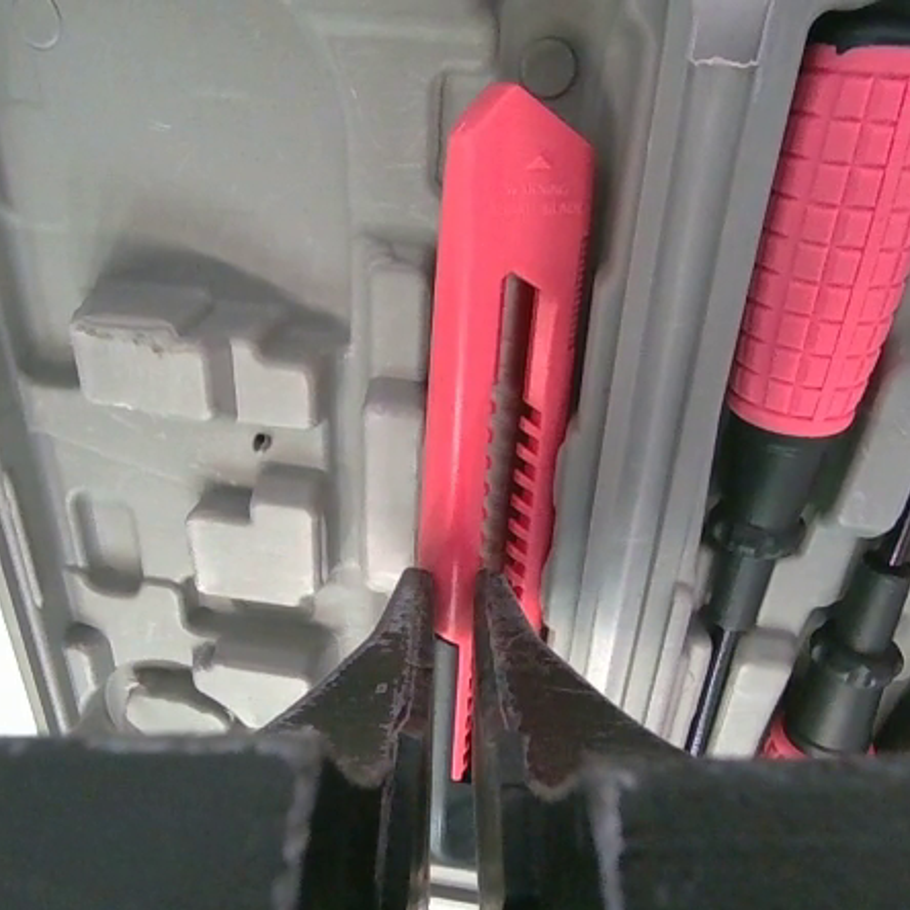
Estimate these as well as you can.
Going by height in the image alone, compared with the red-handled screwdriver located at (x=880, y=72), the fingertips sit lower.
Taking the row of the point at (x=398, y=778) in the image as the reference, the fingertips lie above it.
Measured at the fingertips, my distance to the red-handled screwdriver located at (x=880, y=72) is 101 mm.
